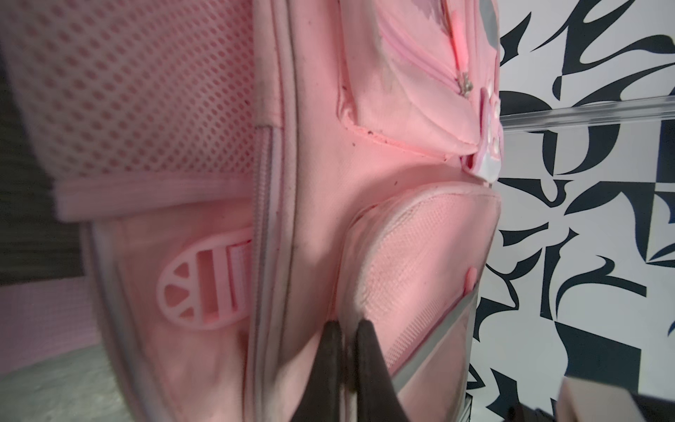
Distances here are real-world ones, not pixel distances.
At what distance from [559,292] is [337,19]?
2.512ft

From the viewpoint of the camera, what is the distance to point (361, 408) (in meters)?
0.060

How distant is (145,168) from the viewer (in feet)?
0.201

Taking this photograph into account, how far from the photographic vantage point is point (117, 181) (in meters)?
0.058

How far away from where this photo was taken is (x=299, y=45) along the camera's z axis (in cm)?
7.1

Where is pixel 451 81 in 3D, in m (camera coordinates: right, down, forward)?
(0.068, -0.072, 0.150)

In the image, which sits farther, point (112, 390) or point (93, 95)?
point (112, 390)

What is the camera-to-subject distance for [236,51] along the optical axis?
72mm

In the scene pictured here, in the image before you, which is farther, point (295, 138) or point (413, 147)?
point (413, 147)

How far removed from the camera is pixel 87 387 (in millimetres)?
94

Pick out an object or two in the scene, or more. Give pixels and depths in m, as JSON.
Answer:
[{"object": "bag", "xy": [321, 204], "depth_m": 0.089}]

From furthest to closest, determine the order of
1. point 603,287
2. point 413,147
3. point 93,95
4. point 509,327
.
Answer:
point 509,327 → point 603,287 → point 413,147 → point 93,95

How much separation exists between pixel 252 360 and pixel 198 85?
8.4 cm

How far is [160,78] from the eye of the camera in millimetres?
60

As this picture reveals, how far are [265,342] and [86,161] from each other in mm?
69

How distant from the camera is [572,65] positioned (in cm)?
46.7

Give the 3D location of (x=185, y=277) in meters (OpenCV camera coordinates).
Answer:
(-0.050, 0.022, 0.074)

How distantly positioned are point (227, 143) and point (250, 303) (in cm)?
5.3
